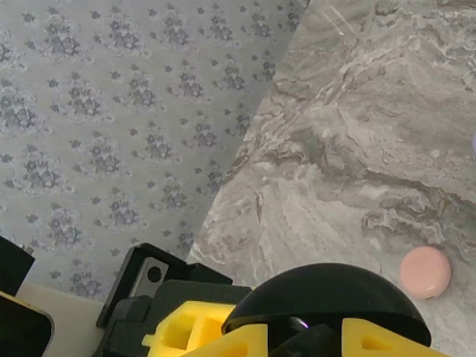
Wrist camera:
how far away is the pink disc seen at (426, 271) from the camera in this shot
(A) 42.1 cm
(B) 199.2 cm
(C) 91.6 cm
(A)

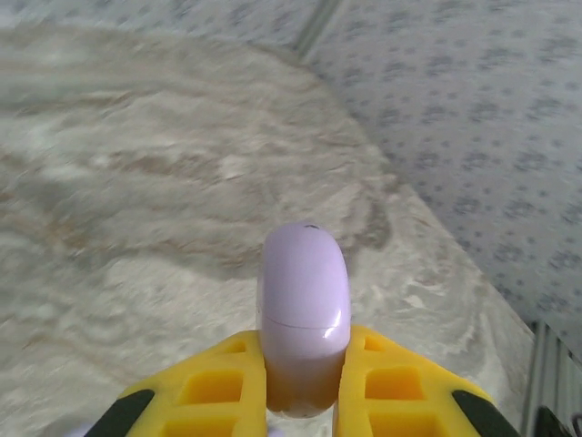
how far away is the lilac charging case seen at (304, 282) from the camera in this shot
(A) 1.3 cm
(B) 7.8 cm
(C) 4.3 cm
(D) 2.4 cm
(B)

